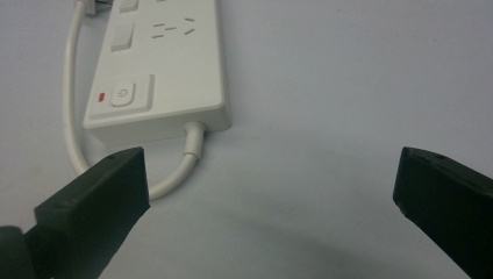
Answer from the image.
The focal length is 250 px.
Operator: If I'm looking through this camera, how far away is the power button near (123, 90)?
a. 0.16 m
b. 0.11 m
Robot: a
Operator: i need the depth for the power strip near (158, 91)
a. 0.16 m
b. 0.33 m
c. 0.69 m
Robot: a
